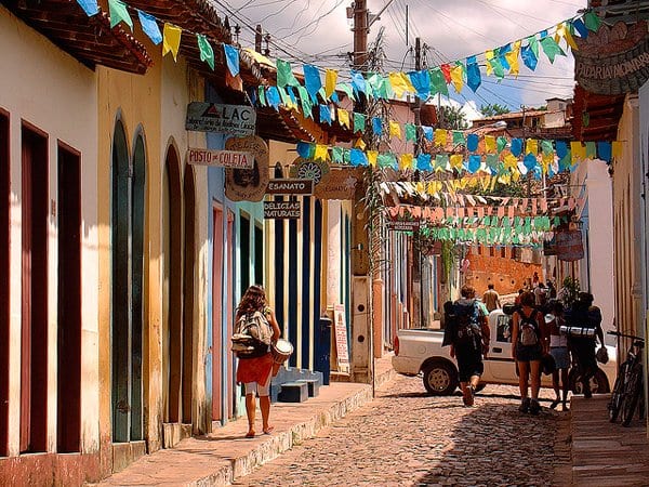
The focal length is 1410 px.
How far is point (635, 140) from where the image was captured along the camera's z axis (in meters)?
15.7

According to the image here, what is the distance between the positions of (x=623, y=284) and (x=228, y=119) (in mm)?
7586

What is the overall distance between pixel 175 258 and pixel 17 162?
5579mm

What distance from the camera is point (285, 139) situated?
1991cm

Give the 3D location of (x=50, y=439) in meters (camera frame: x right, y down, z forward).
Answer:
(-1.91, 1.37, 9.84)

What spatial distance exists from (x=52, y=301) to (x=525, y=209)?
35.0 metres

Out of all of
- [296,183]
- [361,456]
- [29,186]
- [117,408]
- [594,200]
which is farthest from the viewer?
[594,200]

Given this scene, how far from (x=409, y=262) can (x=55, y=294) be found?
134 ft

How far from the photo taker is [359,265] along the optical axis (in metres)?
24.3

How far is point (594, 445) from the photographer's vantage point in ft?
43.4

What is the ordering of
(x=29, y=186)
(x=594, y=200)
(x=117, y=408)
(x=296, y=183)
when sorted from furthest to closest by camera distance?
(x=594, y=200) → (x=296, y=183) → (x=117, y=408) → (x=29, y=186)

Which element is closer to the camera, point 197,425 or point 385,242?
point 197,425

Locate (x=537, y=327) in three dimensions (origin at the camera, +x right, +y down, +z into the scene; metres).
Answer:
(2.81, 1.11, 18.69)

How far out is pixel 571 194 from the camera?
143 feet

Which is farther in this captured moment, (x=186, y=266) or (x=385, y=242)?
(x=385, y=242)

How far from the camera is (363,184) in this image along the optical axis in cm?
2372

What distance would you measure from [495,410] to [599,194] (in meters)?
12.6

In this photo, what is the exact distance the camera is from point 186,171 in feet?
48.4

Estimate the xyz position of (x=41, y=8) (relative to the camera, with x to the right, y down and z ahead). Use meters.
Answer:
(-1.74, -1.45, 8.70)

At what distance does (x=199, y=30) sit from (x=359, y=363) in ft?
42.3

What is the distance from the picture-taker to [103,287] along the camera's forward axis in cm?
1138

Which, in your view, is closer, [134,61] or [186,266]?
[134,61]

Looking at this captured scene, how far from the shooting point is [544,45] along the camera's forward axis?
13188 millimetres
